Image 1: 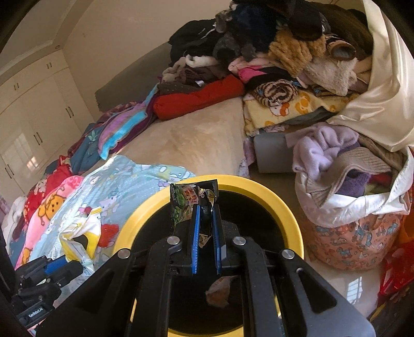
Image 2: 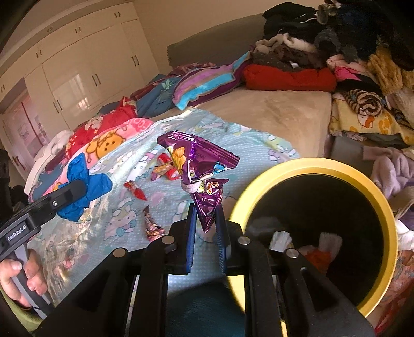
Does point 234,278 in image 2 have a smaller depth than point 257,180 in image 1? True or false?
True
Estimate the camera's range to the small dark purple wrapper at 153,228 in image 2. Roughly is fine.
25 centimetres
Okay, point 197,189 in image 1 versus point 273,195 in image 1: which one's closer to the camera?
Point 197,189 in image 1
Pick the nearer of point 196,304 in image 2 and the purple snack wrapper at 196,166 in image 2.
The purple snack wrapper at 196,166 in image 2
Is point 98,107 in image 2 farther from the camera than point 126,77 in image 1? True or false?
True
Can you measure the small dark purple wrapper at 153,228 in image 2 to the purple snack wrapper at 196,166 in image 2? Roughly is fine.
19 centimetres
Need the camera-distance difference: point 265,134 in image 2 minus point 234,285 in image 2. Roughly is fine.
24 centimetres
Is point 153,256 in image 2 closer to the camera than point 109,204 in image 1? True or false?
True
